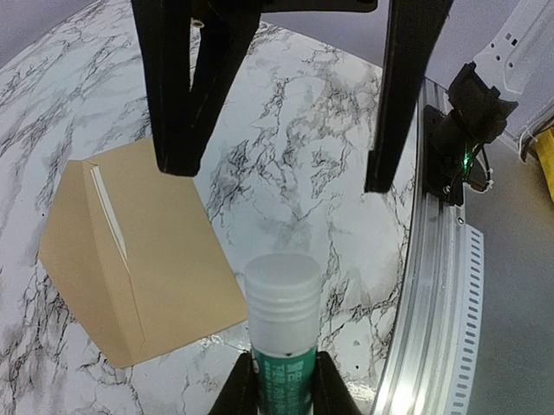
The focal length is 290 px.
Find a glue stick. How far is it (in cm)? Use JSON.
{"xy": [283, 281], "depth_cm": 6.5}
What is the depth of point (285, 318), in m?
0.066
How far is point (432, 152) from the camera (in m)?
0.379
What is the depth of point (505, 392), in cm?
24.6
